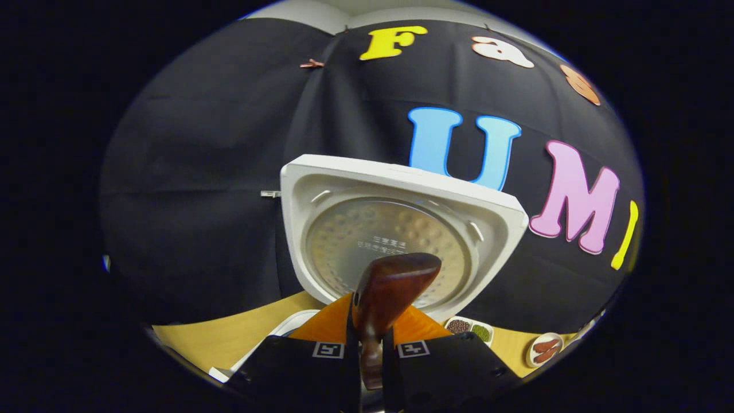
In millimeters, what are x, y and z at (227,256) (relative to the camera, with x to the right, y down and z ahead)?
(-729, 265, 731)

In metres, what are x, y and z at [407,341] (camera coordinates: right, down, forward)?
(0.020, 0.076, 0.071)

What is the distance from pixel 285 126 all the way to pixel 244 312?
91.0cm

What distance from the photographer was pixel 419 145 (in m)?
0.549

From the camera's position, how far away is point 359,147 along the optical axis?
0.653m

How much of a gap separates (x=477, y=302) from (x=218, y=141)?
4.027 ft

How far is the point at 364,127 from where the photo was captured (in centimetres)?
63.3

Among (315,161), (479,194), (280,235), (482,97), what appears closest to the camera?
(479,194)

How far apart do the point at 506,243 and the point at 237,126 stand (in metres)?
0.972

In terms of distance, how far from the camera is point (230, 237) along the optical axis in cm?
73.2

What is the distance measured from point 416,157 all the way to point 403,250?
1.564 feet

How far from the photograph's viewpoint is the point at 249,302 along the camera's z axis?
856 millimetres

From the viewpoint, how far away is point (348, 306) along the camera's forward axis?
4.39 inches

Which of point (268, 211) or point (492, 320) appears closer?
point (492, 320)

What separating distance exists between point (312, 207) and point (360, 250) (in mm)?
71

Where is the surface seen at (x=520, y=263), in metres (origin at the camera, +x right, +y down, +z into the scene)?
(0.451, 0.173, 0.382)

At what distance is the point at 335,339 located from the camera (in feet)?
0.234

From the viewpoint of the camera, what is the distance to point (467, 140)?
0.475 meters

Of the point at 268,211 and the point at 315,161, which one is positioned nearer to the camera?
the point at 315,161

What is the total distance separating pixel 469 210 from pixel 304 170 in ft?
0.484

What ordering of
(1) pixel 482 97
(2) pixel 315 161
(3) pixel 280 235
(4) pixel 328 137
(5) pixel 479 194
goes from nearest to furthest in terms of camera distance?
(5) pixel 479 194, (2) pixel 315 161, (1) pixel 482 97, (4) pixel 328 137, (3) pixel 280 235

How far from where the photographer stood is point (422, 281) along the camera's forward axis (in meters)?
0.076
